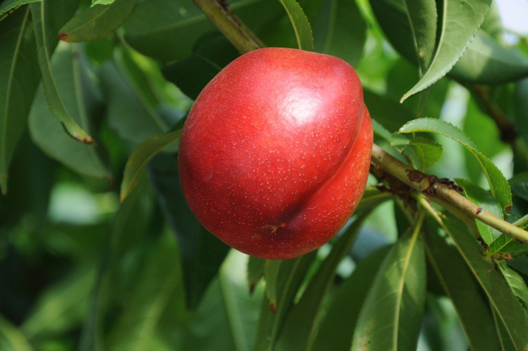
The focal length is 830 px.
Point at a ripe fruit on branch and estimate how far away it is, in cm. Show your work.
Position in the image: (276, 152)
Endpoints: (240, 250), (313, 52)
Span in the image = √((313 - 240)² + (250 - 52)²) = 211 px
Physical span ≈ 6.3 cm
Depth = focal length · physical span / span in the image = 830 · 6.3 / 211 = 24.8 cm
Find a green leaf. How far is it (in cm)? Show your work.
Position in the image: (186, 230)
Endpoints: (158, 154), (206, 287)
Span in the image = √((206 - 158)² + (287 - 154)²) = 141 px
Physical span ≈ 5.9 cm
Depth = focal length · physical span / span in the image = 830 · 5.9 / 141 = 34.7 cm
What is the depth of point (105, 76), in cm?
43.3
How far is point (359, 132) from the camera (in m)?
0.256
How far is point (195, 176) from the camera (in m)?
0.248
